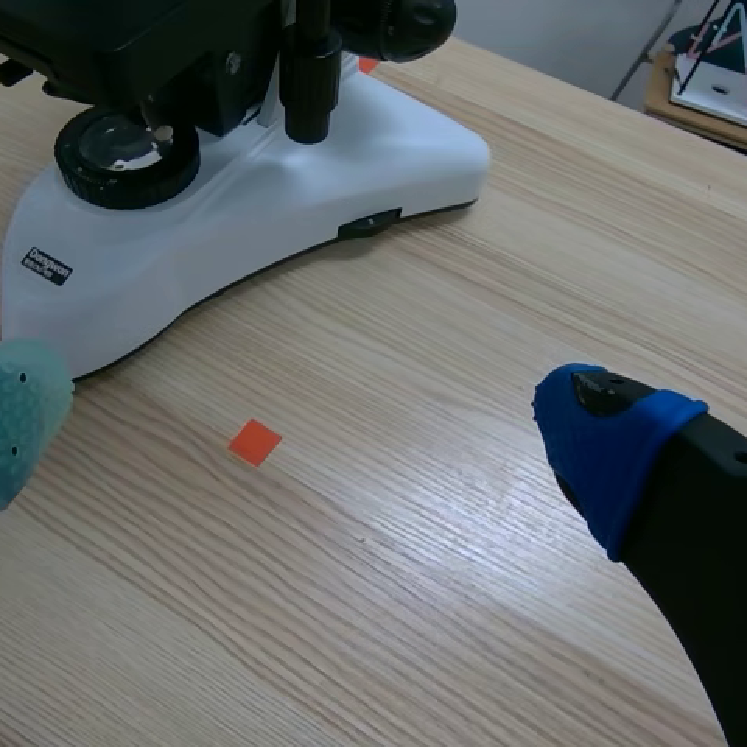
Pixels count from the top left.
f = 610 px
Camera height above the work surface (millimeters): 281
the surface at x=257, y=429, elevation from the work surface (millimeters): 0
